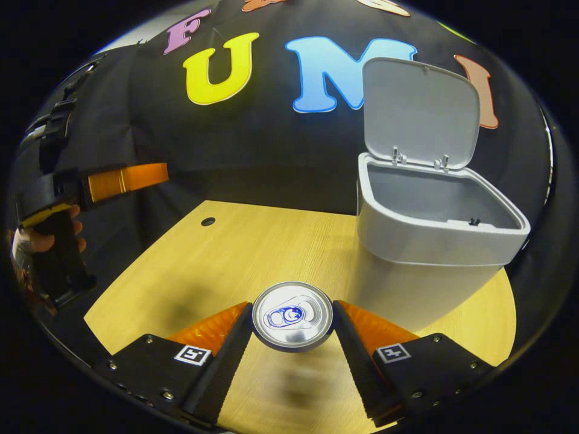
(1) How far off is the point at (389, 141) from whoever took this picture? Answer in centimetres. Format: JSON
Solution: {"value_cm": 25.0}
(2) Along the viewing direction, how far away is the point at (288, 170)? Answer in centimetres. Format: JSON
Solution: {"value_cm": 57.4}
(3) Depth reading at the point at (335, 235)? Answer in centimetres. Format: JSON
Solution: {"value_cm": 53.1}
(4) How far is the point at (144, 228) from me, looking through this camera? Answer in centimetres. Format: JSON
Solution: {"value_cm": 80.6}
(5) Is the distance from the camera to the point at (332, 132) greater than the distance to the point at (344, 86)? Format: JSON
Solution: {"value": true}
